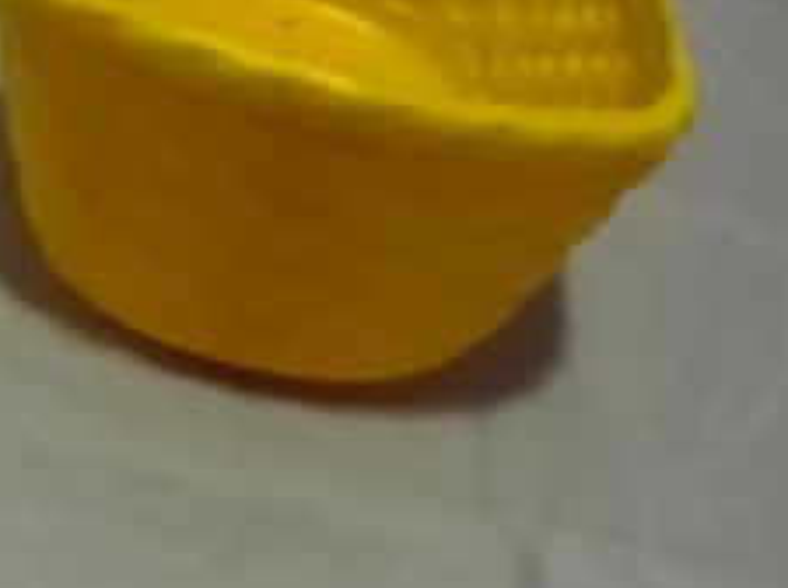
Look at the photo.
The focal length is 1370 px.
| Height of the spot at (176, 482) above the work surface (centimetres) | 0.0 |
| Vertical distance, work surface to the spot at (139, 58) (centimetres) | 9.4 |
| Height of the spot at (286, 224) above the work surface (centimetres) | 6.0 |
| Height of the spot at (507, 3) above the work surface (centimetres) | 4.2 |
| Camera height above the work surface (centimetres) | 25.8 |
